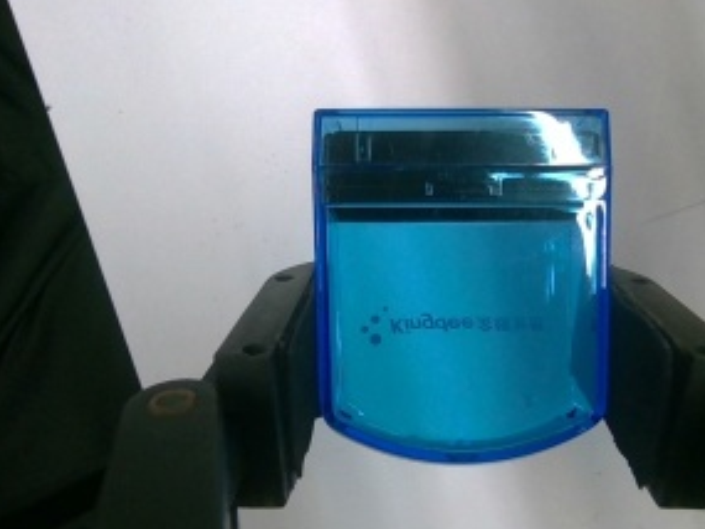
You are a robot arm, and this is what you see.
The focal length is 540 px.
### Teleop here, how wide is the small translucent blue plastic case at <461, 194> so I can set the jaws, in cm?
Roughly 4.7 centimeters.

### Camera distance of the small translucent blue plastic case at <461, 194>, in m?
Estimated at 0.087 meters.

